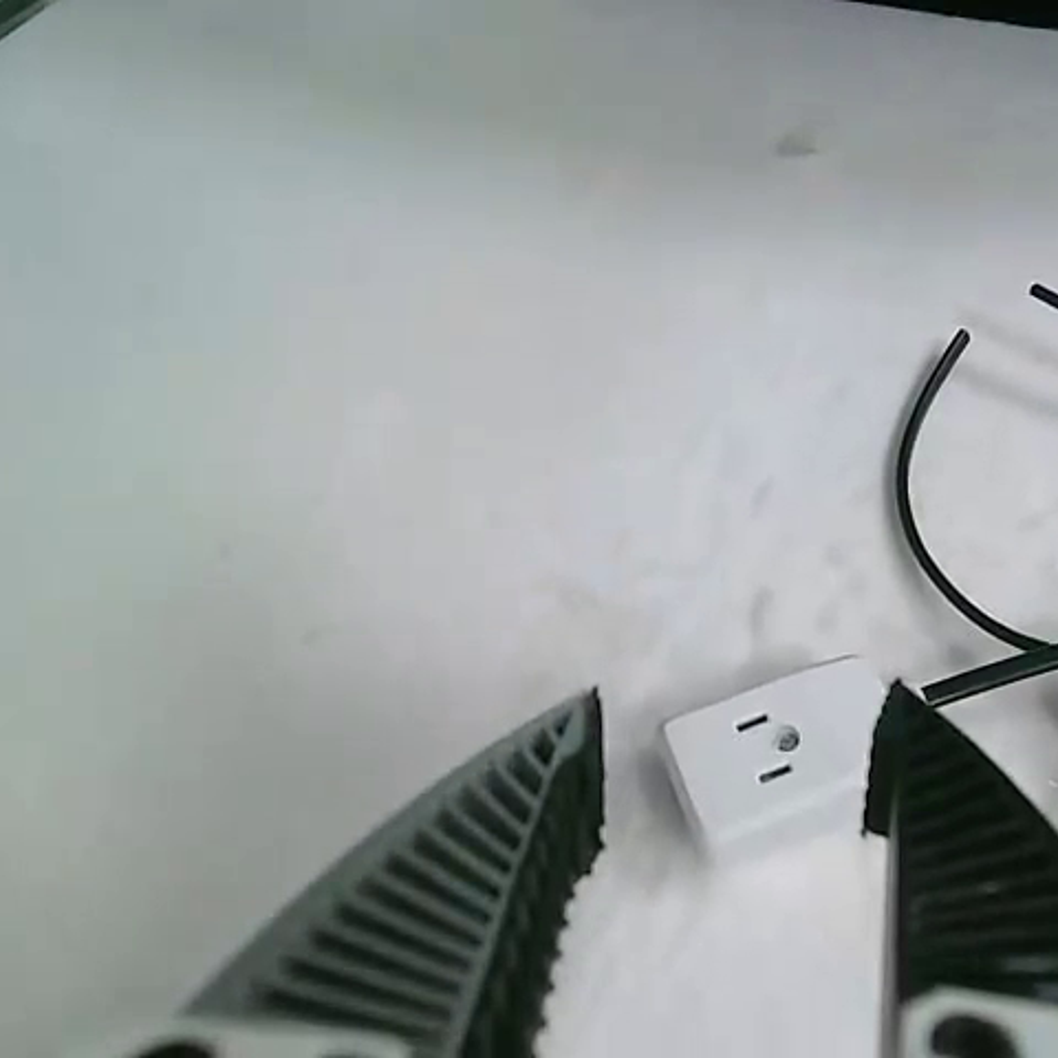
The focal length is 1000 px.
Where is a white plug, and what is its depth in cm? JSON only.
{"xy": [765, 765], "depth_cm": 18.0}
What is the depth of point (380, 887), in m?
0.091
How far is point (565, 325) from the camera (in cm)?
26.1
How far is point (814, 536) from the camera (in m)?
0.226
